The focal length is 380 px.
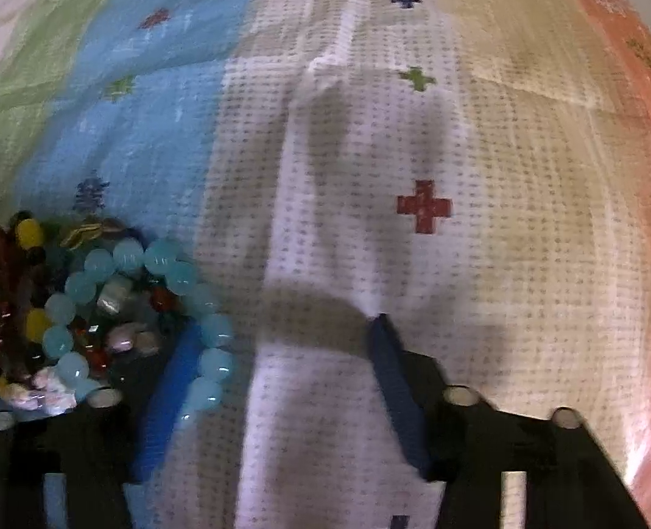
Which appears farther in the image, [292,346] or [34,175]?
[34,175]

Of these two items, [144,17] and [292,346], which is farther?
[144,17]

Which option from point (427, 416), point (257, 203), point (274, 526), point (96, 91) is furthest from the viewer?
point (96, 91)

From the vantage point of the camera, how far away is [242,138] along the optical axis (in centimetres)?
13.9

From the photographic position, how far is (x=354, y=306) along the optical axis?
0.396 feet

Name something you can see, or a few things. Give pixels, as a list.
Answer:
- pale blue bracelet (169, 326)

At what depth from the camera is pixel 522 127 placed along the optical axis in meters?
0.134

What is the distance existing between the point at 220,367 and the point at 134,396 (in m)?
0.044

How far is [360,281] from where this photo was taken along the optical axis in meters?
0.122

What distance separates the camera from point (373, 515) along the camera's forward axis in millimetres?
102

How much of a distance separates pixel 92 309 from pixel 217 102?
99mm

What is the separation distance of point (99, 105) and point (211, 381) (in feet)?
0.480

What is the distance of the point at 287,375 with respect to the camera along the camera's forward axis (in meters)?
0.116

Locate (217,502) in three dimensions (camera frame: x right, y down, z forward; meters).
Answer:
(-0.035, 0.082, 0.106)

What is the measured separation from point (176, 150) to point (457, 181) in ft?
0.367

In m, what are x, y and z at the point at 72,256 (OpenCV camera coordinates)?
(-0.099, -0.001, 0.123)

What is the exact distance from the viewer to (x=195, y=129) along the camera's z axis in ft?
0.468

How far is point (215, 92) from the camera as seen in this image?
0.481 feet
